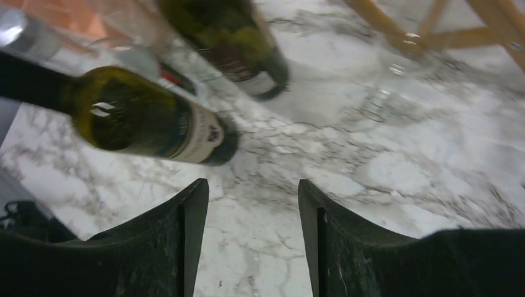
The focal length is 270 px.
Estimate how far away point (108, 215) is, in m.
0.453
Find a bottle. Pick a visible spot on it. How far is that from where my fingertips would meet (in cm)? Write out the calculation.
Where the fingertips would meet: pixel (254, 184), depth ≈ 14.9 cm
Bottle: pixel (135, 119), depth ≈ 21.6 cm
Ahead = object depth - fingertip depth = 21.6 - 14.9 = 6.7 cm
Right of the fingertips ≈ -9.8 cm
Down from the fingertips ≈ -4.4 cm
Distance = √(ahead² + right² + down²) = √(6.7² + (-9.8)² + (-4.4)²) = 12.7 cm
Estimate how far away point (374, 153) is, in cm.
32.7
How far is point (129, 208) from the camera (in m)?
0.441
